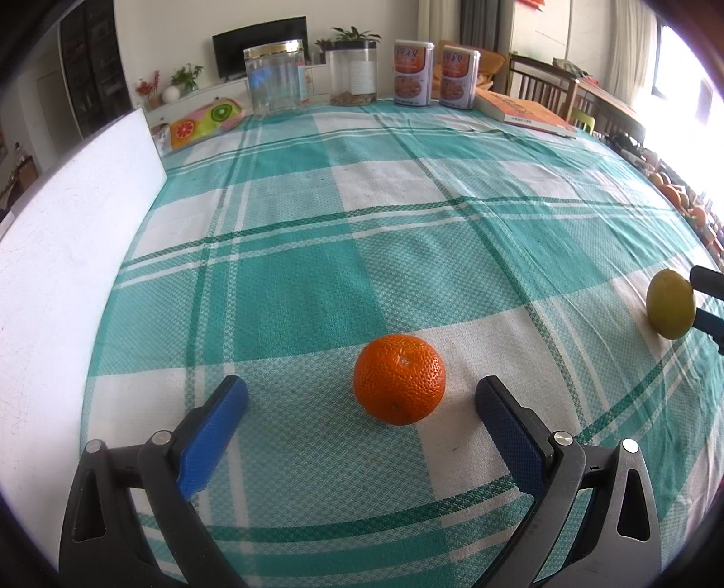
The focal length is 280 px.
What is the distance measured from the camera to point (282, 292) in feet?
0.470

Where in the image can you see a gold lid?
(273, 49)

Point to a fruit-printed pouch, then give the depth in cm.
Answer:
(204, 120), 30.0 cm

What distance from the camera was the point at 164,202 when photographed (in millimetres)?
215

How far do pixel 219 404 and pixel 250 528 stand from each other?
0.053 meters

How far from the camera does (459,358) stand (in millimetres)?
118

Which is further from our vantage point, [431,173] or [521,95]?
[521,95]

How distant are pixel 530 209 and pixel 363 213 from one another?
0.140m

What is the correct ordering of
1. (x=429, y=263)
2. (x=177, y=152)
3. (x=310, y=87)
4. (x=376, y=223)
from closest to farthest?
(x=429, y=263) → (x=376, y=223) → (x=177, y=152) → (x=310, y=87)

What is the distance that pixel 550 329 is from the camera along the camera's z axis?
0.405 ft

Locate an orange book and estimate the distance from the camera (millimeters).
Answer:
[527, 111], 359 millimeters

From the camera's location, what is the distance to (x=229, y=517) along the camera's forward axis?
0.252 feet

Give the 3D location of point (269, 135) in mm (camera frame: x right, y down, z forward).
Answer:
(-111, -207, 296)

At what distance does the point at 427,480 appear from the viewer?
0.288 feet

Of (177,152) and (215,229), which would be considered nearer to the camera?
(215,229)

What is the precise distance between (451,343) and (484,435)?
4.5 centimetres

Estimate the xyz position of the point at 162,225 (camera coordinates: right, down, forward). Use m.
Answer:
(-0.167, -0.063, 0.190)

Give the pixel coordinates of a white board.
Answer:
(68,253)

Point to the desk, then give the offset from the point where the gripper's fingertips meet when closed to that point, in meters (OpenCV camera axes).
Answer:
(407, 253), offset (0.029, -0.061, 0.027)

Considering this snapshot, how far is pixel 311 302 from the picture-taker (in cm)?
13.9

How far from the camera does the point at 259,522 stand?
0.077 m

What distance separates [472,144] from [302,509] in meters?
0.358
